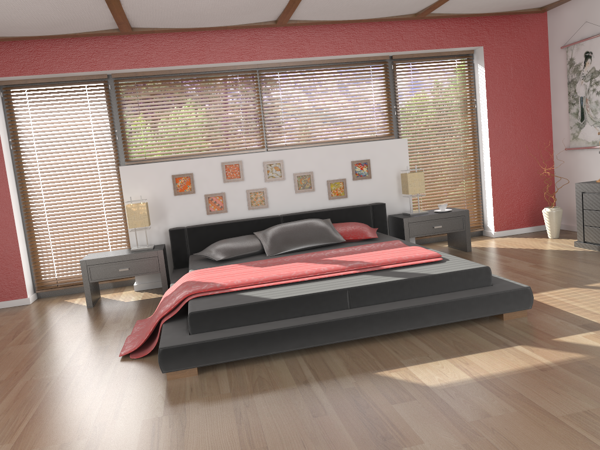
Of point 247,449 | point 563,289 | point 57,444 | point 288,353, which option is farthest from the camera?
point 563,289

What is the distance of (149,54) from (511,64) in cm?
384

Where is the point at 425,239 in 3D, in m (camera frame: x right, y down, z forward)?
(1.43, 0.17, 5.93)

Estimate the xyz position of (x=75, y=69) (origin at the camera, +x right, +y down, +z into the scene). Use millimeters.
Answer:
(-2082, -1442, 4816)

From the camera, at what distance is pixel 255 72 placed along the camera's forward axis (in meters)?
5.37

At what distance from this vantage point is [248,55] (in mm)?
5126

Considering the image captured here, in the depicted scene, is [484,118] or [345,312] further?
[484,118]

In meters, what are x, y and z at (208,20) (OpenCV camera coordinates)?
(-0.77, -1.73, 4.39)

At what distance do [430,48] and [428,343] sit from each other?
12.1 feet

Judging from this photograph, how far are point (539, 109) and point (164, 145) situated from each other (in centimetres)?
413

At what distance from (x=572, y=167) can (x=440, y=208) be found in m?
1.66

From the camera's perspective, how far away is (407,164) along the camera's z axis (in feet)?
17.9

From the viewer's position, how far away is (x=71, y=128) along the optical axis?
5.02 meters

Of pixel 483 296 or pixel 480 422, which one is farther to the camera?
pixel 483 296

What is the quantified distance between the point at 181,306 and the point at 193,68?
2.91 m

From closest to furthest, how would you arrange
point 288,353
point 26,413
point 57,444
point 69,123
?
point 57,444, point 26,413, point 288,353, point 69,123

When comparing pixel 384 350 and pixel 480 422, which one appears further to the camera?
pixel 384 350

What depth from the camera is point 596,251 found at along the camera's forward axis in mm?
4655

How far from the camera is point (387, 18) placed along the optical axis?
5.07m

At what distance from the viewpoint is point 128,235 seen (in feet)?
17.1

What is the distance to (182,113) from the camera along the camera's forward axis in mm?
5206

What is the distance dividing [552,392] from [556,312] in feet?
3.66

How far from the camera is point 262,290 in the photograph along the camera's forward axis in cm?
319
